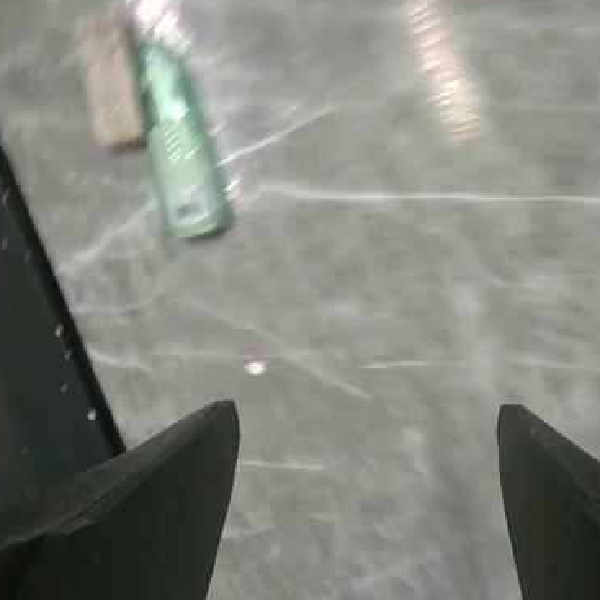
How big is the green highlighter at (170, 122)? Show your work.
True span ≈ 9.5 cm
Edges: (146, 34), (202, 235)
Apparent span = √((202 − 146)² + (235 − 34)²) = 209 px
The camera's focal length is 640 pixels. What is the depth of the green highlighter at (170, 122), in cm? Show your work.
Depth = focal length × true span / apparent span = 640 × 9.5 / 209 = 29.1 cm
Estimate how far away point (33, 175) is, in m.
0.292
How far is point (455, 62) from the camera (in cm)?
28.0
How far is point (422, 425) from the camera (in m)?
0.299
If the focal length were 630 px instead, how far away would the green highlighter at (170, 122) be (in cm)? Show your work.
Depth = focal length × true span / apparent span = 630 × 9.5 / 209 = 28.6 cm
